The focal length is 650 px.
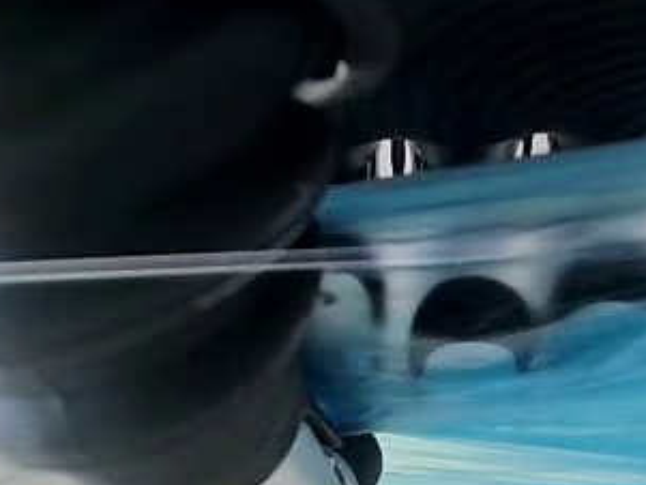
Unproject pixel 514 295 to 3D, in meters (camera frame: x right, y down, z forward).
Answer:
(0.022, 0.006, 0.075)

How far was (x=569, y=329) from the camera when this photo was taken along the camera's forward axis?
0.076 m

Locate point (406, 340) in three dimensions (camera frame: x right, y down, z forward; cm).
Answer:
(1.1, 1.3, 8.4)

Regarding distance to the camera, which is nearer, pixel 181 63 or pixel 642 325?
pixel 181 63

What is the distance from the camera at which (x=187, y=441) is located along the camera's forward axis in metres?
0.071

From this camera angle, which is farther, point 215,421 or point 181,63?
point 215,421

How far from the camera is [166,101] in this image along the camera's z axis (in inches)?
1.94

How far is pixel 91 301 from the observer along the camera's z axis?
0.060 m

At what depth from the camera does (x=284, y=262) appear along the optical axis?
6.4 cm

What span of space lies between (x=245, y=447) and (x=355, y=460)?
0.031m

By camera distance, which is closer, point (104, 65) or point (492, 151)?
point (104, 65)

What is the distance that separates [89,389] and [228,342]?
0.014 meters

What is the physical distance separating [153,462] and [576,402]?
54mm

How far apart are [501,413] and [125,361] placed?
0.051m

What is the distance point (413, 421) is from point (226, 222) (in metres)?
0.053

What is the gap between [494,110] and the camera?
68mm

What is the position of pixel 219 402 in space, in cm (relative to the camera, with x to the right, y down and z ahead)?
(-1.1, 1.7, 6.9)

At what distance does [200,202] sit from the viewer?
5.5 centimetres

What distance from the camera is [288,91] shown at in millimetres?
53

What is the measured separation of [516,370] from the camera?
0.082m
